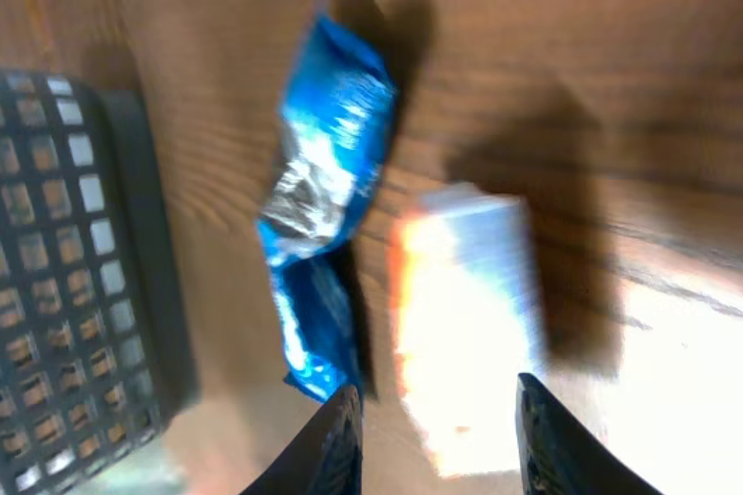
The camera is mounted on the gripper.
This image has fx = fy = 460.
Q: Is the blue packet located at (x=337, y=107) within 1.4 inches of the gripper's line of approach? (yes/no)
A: No
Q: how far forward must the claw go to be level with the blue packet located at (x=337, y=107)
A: 8.7 centimeters more.
